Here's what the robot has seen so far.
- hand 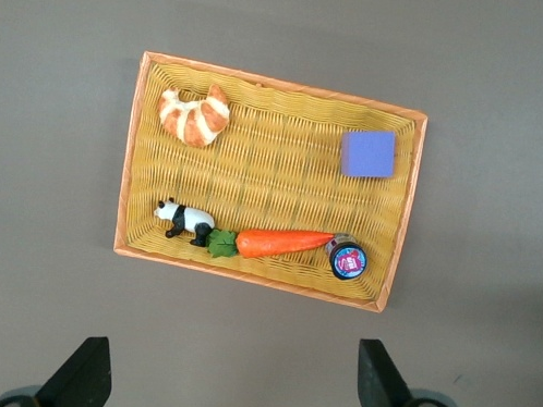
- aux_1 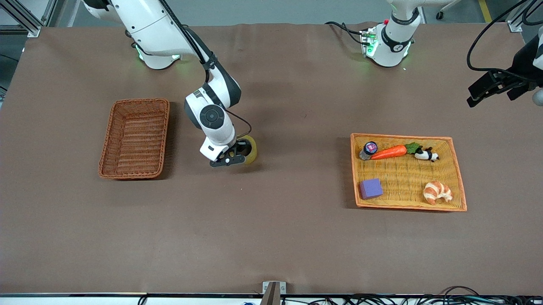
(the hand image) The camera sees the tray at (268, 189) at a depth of 65 cm.
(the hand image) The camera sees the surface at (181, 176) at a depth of 64 cm.
